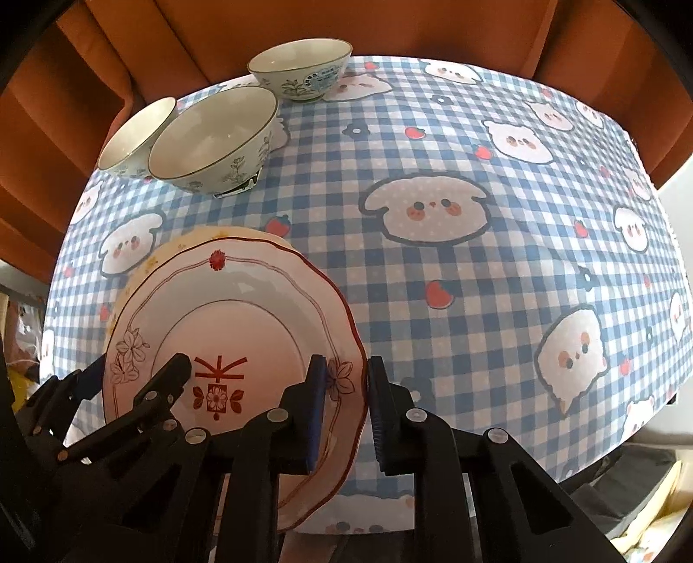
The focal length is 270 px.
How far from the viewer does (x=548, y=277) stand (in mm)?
189

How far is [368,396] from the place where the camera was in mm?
107

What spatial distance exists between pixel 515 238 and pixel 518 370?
116 millimetres

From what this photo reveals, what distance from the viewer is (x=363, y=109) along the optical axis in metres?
0.259

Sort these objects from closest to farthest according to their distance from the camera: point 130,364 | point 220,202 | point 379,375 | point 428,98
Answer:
point 379,375 → point 130,364 → point 220,202 → point 428,98

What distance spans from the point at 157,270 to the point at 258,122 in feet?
0.506

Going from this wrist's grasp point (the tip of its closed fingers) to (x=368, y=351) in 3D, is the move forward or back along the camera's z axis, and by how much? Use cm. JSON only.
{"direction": "forward", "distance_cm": 5.3}

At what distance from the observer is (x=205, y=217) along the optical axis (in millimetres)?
225

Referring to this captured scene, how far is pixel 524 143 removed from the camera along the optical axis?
239mm

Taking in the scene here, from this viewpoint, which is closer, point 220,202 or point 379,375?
point 379,375

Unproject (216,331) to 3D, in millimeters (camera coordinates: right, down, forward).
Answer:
(-80, 21, 152)

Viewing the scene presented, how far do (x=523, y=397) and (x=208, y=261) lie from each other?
24.8 centimetres

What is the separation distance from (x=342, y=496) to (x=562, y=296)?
0.249 meters

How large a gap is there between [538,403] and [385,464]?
0.577ft

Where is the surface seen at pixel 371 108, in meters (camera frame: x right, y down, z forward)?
(0.032, -0.226, 0.260)

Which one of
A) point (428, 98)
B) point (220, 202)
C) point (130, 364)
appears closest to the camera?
point (130, 364)

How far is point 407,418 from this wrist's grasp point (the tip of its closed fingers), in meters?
0.056

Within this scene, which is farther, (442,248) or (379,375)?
(442,248)

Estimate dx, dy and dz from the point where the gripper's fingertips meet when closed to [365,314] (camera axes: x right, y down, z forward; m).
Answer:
(0.013, -0.024, 0.061)

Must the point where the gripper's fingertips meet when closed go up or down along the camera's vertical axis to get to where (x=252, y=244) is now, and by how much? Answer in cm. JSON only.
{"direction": "up", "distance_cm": 6.7}

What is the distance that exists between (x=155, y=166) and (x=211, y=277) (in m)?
0.129

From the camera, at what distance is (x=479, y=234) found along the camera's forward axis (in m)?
0.204

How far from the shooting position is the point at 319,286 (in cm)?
13.6

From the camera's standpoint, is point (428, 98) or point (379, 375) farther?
point (428, 98)

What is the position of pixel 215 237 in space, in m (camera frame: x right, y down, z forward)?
(-0.084, -0.039, 0.156)

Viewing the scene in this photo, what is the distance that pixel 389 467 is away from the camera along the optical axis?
6.5cm

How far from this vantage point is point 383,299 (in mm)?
192
